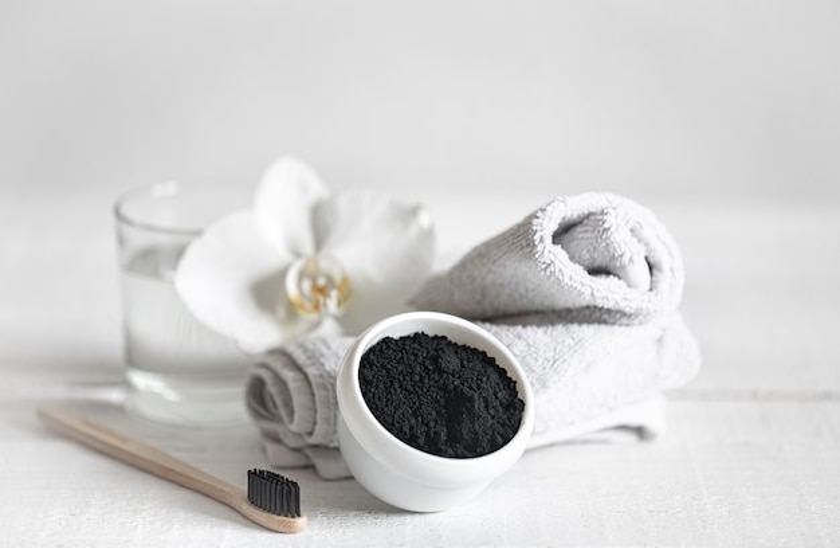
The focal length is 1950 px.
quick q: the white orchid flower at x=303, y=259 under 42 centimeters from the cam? nope
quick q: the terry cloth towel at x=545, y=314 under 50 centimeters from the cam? nope
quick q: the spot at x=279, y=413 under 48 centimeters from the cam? nope
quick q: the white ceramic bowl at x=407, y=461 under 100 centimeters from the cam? yep
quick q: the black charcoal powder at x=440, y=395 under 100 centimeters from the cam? yep
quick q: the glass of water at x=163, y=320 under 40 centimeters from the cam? nope
